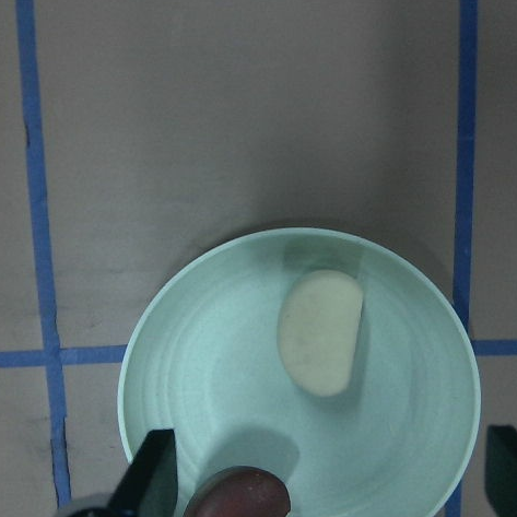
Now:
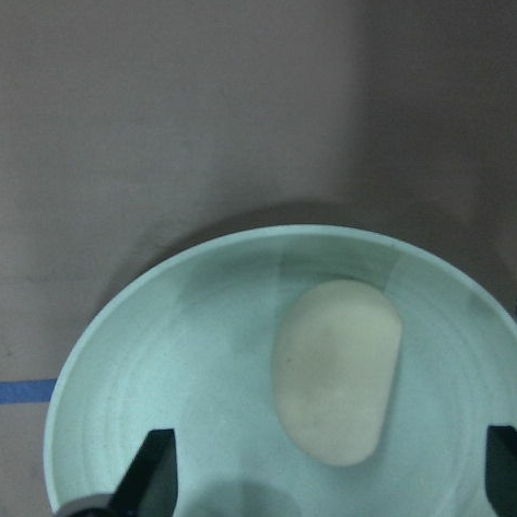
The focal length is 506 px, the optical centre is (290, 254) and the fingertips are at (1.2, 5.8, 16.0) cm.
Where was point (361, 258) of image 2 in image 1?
[338, 253]
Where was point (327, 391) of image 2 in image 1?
[313, 338]
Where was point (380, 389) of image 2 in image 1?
[351, 339]
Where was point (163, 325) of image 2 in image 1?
[201, 303]
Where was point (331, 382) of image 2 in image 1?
[316, 331]
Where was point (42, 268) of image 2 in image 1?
[119, 263]
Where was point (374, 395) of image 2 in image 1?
[345, 341]
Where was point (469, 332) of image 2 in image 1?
[416, 308]
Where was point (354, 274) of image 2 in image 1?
[335, 267]
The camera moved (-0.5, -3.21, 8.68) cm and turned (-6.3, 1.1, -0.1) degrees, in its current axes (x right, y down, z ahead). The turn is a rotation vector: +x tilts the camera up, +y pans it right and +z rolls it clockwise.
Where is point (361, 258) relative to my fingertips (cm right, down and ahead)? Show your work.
Match in image 1: (338, 253)
Lens distortion: small
Without the rotation = (338, 253) rotated by (6.3, -1.1, 0.1) degrees = (329, 197)
Parallax in y = 197 - 258 = -61 px
Pixels from centre = 197 - 254 = -57 px
Depth = (focal length * move down - pixels from centre * move ahead) / parallax = (506 * (-3.21) - (-57) * 8.68) / (-61) = (-1624.26 - (-494.76)) / (-61) = -1129.5 / (-61) = 18.5 cm
Right of the camera = (x - centre x) * depth / focal length = (361 - 290) * 18.5 / 506 = 2.6 cm
Down from the camera = (y - centre y) * depth / focal length = (258 - 254) * 18.5 / 506 = 0.1 cm
From the fingertips = (right, down, depth) - fingertips = (2.6, 0.1, 18.5) - (1.2, 5.8, 16.0) = (1.4, -5.7, 2.5) cm
Is that point where the fingertips would close? no
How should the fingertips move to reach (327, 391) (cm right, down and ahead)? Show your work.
Match in image 1: (313, 338)
Lens distortion: small
Without the rotation = (313, 338) rotated by (6.3, -1.1, 0.1) degrees = (303, 282)
Parallax in y = 282 - 391 = -109 px
Pixels from centre = 282 - 254 = 28 px
Depth = (focal length * move down - pixels from centre * move ahead) / parallax = (506 * (-3.21) - 28 * 8.68) / (-109) = (-1624.26 - 243.04) / (-109) = -1867.3 / (-109) = 17.1 cm
Right of the camera = (x - centre x) * depth / focal length = (327 - 290) * 17.1 / 506 = 1.3 cm
Down from the camera = (y - centre y) * depth / focal length = (391 - 254) * 17.1 / 506 = 4.6 cm
From the fingertips = (right, down, depth) - fingertips = (1.3, 4.6, 17.1) - (1.2, 5.8, 16.0) = (0.1, -1.2, 1.1) cm
Is that point where the fingertips would close? maybe
